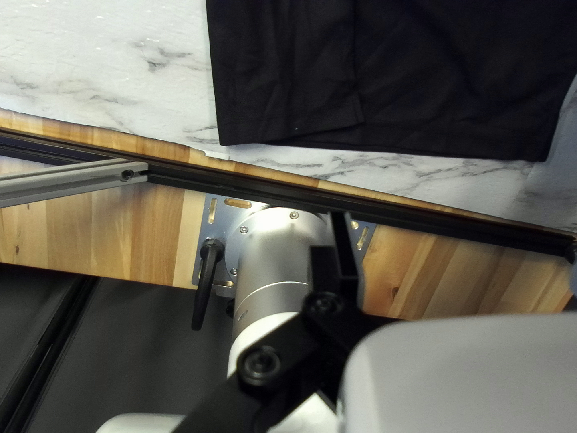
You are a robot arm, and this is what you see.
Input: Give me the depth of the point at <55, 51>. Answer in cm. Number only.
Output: 35.9
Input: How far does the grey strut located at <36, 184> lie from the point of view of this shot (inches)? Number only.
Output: 13.0
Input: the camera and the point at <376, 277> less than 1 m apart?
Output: Yep
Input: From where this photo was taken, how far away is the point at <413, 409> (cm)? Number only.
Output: 6.6
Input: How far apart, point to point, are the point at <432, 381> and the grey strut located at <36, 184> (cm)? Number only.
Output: 34.7
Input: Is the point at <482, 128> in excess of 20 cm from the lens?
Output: Yep
